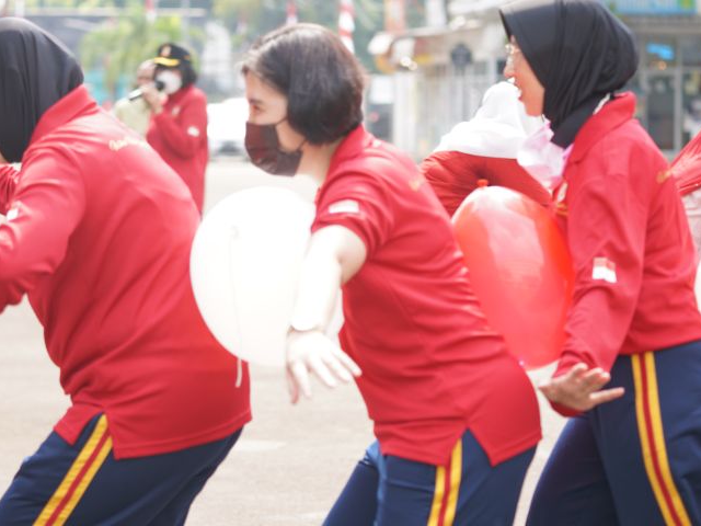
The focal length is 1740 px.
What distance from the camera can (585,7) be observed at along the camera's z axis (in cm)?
380

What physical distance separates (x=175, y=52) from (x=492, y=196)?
9416mm

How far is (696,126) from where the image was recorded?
40.3 meters

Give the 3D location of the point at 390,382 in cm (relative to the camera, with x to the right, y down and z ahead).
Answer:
(8, 25, 360)

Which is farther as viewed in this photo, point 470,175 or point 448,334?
point 470,175

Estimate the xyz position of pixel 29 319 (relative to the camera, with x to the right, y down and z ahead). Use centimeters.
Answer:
(-257, 45, 1401)

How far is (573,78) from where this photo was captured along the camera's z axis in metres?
3.84

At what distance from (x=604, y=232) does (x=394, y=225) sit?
471 millimetres

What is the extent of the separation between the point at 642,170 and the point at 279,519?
3.21m

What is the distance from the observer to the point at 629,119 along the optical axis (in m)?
3.84

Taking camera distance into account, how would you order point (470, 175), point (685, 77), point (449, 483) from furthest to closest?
point (685, 77) > point (470, 175) > point (449, 483)

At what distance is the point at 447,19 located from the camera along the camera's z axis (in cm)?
6235

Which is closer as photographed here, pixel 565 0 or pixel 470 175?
pixel 565 0

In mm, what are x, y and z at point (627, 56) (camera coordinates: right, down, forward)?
(618, -462, 3892)

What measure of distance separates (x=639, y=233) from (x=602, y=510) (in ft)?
2.42

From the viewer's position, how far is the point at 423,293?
3.53 metres

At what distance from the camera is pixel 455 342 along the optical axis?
3546 mm

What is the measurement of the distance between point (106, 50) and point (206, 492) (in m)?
72.3

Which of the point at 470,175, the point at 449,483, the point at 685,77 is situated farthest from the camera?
the point at 685,77

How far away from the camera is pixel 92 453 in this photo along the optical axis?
3.82 meters

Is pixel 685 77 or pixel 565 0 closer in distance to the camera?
pixel 565 0

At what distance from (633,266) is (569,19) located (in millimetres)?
563

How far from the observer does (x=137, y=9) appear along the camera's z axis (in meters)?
78.2
